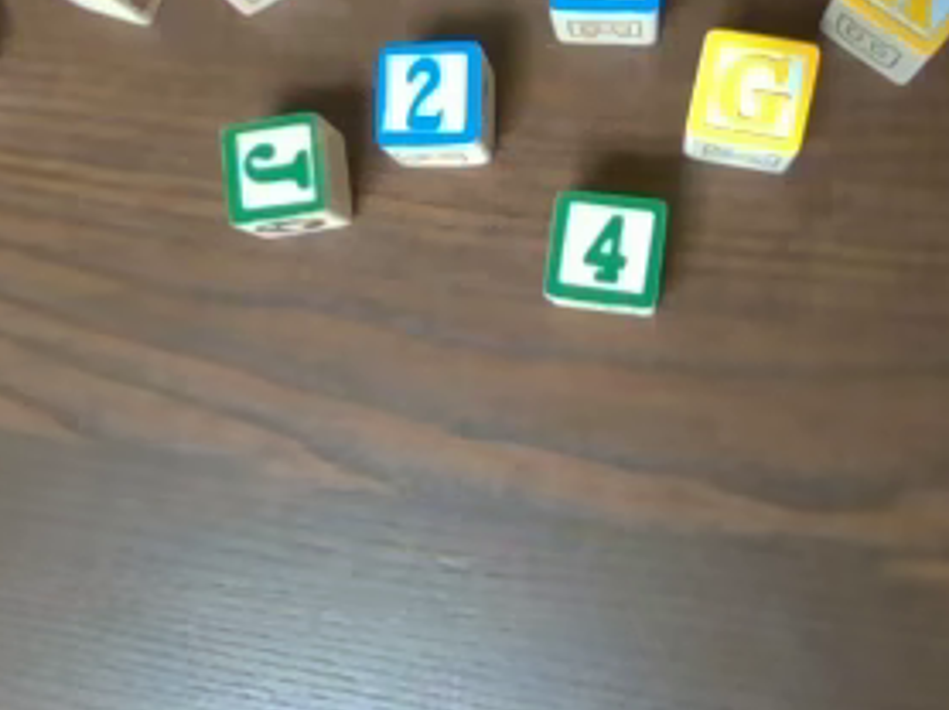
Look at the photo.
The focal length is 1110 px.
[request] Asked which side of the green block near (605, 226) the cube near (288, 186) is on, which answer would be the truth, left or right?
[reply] Left.
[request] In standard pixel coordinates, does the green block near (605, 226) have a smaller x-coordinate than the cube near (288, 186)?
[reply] No.
